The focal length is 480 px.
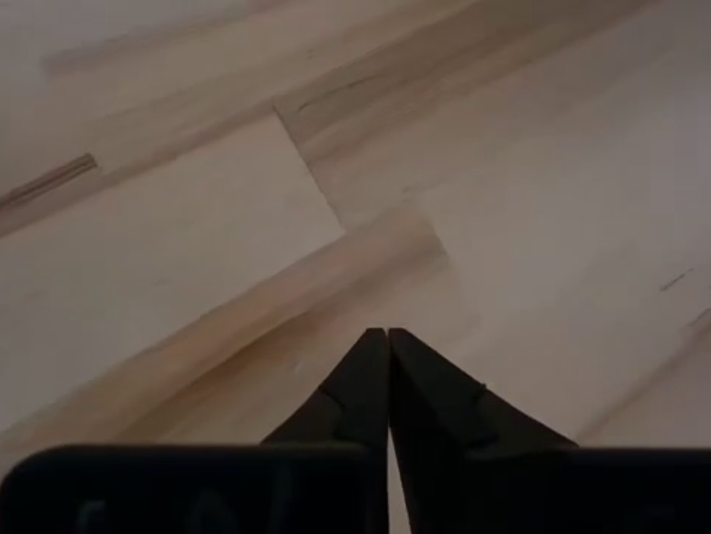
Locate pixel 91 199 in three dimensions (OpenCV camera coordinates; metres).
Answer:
(-0.072, -0.018, 0.128)

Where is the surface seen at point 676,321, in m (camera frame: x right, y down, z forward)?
(0.115, 0.020, 0.173)

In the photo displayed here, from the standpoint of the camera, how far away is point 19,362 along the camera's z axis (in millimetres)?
119

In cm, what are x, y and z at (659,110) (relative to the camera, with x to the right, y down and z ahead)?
(11.3, -5.8, 18.0)

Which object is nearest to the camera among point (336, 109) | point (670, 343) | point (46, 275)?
point (46, 275)

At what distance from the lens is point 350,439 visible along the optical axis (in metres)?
0.059

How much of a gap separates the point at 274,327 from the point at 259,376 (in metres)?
0.014

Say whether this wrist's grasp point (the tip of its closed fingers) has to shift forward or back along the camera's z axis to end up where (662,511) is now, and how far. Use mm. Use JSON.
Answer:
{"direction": "back", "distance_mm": 73}

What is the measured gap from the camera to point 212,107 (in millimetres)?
138

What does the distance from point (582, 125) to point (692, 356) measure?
0.092 m

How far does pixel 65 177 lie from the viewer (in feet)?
0.415

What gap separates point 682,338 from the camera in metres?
0.173

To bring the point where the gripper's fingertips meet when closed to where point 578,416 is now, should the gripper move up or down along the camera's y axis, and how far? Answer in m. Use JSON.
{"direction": "down", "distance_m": 0.029}

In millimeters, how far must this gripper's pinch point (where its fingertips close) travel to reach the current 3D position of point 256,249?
52

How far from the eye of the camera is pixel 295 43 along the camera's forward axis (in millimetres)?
146

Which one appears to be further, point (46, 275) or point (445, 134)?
point (445, 134)

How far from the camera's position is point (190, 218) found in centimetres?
13.4

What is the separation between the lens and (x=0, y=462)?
116 mm

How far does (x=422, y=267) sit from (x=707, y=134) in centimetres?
13.0

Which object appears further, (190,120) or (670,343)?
(670,343)

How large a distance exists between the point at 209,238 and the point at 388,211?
2.13 inches

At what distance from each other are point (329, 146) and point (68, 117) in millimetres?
72

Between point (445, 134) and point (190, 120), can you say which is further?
point (445, 134)

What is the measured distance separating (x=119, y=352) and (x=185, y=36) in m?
0.092

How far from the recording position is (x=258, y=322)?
136mm

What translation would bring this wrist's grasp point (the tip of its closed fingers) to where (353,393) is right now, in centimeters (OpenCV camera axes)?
(-0.8, -0.1, -3.7)

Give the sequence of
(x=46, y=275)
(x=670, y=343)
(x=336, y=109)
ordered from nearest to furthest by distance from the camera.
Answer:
(x=46, y=275), (x=336, y=109), (x=670, y=343)
